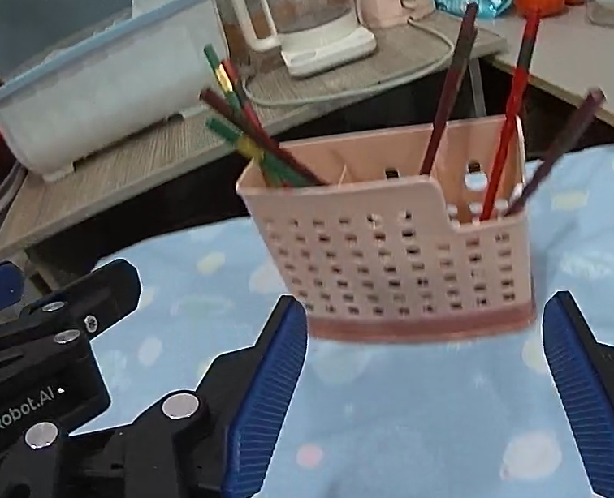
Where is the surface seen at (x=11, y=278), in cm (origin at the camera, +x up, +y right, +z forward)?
(-1.8, -13.7, 20.3)

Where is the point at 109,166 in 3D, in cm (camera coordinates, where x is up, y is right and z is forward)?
(10.9, -29.4, 69.4)

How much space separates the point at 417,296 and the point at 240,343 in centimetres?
16.8

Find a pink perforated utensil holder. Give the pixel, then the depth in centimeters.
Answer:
[390,246], 31.6 centimeters

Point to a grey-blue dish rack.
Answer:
[97,35]

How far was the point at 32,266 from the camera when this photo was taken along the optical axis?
28.31 inches

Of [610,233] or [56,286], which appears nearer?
[610,233]

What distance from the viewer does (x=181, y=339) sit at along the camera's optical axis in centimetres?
45.9

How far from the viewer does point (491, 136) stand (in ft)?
1.000

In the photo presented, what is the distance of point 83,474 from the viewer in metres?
0.075

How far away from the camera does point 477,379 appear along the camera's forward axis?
324 mm

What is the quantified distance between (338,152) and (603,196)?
26.2 cm

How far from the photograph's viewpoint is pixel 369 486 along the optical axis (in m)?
0.294

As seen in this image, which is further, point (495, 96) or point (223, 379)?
point (495, 96)

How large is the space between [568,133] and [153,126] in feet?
2.212

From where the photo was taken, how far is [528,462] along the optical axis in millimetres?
265

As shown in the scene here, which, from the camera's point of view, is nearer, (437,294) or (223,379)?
(223,379)

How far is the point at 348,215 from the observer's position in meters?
0.308

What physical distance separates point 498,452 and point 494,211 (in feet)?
0.519
